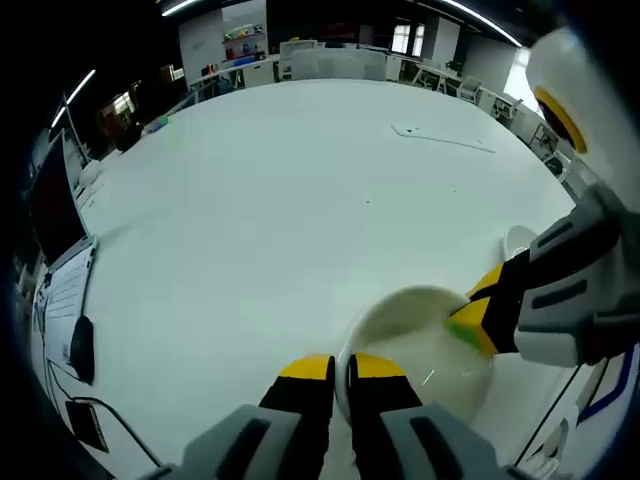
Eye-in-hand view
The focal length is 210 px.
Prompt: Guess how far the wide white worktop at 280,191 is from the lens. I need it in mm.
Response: ~253 millimetres

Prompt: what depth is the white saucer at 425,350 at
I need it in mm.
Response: ~125 millimetres

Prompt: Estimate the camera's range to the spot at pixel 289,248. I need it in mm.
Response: ~210 millimetres

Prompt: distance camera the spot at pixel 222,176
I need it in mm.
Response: ~273 millimetres

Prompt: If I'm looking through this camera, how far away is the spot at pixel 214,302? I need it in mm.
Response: ~178 millimetres

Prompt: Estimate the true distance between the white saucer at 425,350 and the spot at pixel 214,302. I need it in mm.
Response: ~186 millimetres

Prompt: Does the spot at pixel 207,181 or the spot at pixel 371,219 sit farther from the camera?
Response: The spot at pixel 207,181

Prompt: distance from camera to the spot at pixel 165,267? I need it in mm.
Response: ~193 millimetres

